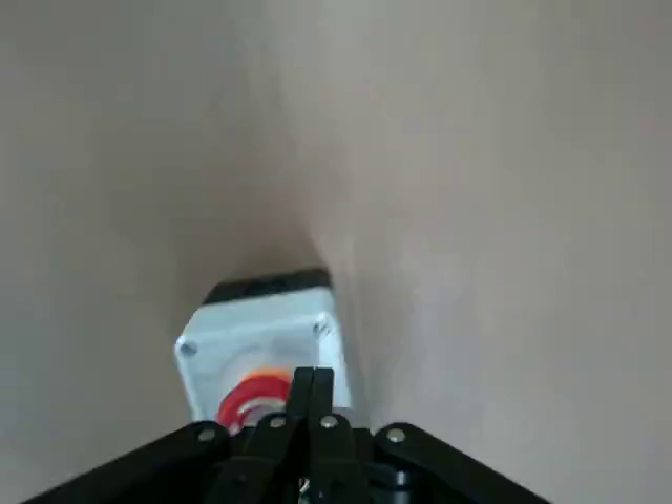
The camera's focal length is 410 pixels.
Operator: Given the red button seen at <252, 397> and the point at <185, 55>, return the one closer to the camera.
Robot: The red button seen at <252, 397>
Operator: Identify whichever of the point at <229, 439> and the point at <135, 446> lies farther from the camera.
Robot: The point at <135, 446>
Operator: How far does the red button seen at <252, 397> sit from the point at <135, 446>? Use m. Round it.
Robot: Approximately 0.16 m
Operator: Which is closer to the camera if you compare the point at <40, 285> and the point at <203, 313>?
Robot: The point at <203, 313>
